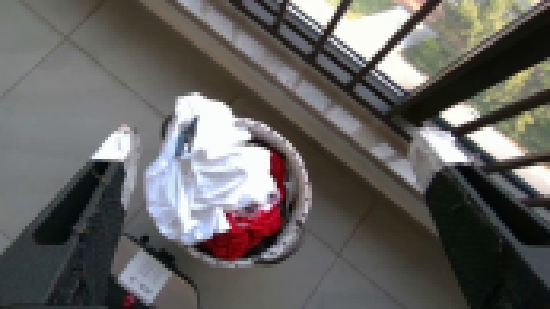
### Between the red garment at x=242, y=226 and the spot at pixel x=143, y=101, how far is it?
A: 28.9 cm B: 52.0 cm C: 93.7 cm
B

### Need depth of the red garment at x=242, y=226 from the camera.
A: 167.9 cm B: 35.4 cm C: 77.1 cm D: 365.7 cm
C

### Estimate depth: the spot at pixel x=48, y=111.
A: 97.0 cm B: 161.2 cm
A

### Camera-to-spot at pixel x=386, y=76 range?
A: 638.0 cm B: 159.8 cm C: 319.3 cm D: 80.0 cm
D

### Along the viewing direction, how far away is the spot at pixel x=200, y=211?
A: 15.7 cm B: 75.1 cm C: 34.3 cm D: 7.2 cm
B

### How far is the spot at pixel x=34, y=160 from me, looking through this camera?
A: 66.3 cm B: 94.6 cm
B

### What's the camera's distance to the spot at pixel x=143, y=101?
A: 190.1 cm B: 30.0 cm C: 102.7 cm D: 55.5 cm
C

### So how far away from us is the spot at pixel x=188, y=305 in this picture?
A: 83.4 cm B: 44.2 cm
A

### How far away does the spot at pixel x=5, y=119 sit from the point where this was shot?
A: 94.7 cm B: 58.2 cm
A

